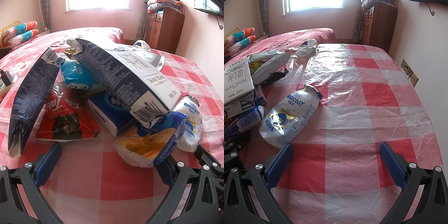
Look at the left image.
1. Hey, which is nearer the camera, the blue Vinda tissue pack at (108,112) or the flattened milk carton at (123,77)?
flattened milk carton
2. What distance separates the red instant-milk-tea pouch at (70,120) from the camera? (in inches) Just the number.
4.3
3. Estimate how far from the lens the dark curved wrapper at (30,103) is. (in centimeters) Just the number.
8.0
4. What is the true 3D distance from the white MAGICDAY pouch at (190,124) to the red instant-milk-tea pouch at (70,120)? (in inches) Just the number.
6.2
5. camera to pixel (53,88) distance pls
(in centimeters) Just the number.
11.1
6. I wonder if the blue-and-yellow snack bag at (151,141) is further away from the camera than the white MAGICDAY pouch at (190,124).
no
